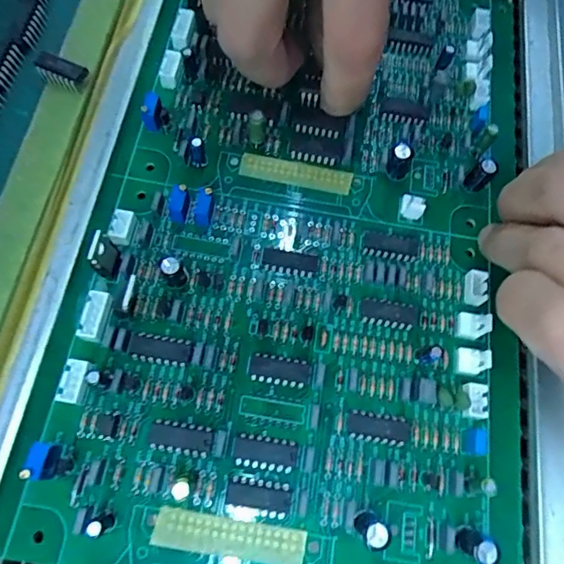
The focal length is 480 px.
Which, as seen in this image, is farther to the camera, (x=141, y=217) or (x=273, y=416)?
(x=141, y=217)

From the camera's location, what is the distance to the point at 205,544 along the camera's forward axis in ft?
0.445

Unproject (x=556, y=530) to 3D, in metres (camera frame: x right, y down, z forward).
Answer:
(0.081, 0.073, 0.141)

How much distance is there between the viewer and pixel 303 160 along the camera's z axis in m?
0.182

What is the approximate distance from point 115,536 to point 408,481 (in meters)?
0.087

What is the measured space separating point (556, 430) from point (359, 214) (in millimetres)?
95

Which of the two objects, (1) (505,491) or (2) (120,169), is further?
(2) (120,169)

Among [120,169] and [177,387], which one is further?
[120,169]

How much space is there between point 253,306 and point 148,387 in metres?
0.042

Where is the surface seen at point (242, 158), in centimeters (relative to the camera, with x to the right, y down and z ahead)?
(-1.5, -4.7, 18.0)

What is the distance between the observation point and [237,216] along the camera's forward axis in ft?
0.565

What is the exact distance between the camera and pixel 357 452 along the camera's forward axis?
5.80 inches

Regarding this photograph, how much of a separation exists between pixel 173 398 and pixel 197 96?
0.377ft

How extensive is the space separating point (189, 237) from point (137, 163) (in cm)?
3.7

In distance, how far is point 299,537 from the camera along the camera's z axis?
0.138 m

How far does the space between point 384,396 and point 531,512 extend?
2.18 inches

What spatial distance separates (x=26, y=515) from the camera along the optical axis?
0.443ft

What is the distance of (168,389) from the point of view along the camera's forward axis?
150mm

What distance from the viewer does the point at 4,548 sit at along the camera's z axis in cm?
13.2

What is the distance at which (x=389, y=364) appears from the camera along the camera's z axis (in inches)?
6.18

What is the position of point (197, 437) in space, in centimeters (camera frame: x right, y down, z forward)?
(-2.5, 4.6, 14.3)
